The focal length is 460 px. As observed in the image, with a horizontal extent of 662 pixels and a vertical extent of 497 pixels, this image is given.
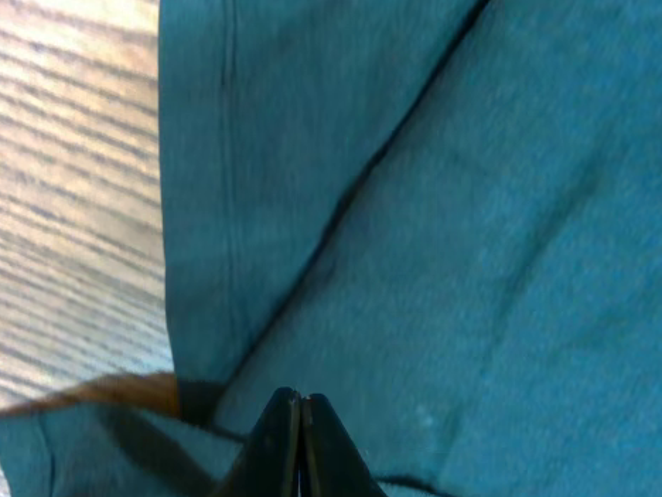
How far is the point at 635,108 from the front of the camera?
14.8cm

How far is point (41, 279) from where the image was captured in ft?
0.48

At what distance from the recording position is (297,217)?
148mm

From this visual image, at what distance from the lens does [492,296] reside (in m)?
0.15

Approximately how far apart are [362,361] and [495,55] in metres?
0.10

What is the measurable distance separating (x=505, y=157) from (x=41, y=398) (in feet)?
0.57

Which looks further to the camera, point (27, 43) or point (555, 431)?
point (555, 431)

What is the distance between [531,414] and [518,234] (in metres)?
0.06

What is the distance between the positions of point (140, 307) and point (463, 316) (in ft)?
0.35

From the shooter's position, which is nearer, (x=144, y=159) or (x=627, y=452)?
(x=144, y=159)

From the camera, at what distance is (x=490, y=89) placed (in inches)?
5.68

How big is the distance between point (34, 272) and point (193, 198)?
0.195 feet

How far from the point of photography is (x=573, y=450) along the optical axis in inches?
6.43

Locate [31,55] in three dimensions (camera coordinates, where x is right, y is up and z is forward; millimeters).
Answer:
(-93, 60, 137)

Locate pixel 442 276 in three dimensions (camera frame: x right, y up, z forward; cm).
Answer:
(3.6, -0.9, 15.2)

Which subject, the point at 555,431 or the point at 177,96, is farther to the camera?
the point at 555,431

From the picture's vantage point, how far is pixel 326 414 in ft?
0.26

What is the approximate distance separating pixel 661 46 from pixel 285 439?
160 mm

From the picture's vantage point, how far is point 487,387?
15.8 cm

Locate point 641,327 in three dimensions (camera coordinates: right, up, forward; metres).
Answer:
(0.103, -0.026, 0.158)

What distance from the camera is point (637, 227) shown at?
0.15 m
